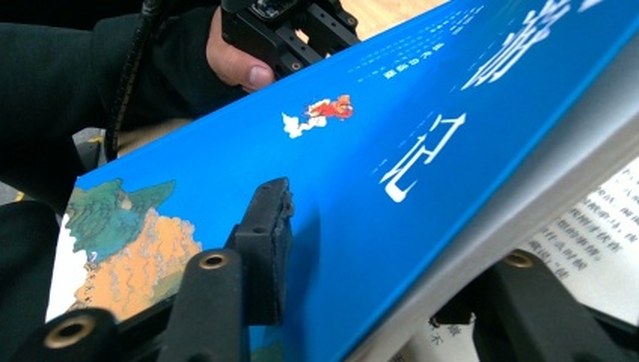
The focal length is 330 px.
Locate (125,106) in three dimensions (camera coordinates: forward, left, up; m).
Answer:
(0.313, 0.185, 0.072)

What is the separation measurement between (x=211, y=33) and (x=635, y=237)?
29.8 centimetres

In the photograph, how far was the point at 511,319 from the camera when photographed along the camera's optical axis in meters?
0.056

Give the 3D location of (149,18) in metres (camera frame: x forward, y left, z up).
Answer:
(0.255, 0.132, 0.127)

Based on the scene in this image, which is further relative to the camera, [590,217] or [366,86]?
[590,217]

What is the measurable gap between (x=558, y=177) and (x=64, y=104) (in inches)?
15.62

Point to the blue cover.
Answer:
(377,144)

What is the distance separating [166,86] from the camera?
293 mm

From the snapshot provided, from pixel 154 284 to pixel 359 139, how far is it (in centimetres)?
12.0

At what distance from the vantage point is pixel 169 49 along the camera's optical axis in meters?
0.265

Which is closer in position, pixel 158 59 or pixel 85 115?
pixel 158 59

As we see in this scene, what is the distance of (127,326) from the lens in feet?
0.202

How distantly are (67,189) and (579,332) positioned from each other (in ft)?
1.717

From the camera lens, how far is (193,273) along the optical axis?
2.56 inches

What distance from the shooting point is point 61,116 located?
1.063 feet

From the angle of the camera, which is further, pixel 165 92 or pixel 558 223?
pixel 165 92

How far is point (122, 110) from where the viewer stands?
31.5cm

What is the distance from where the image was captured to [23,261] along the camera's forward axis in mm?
261
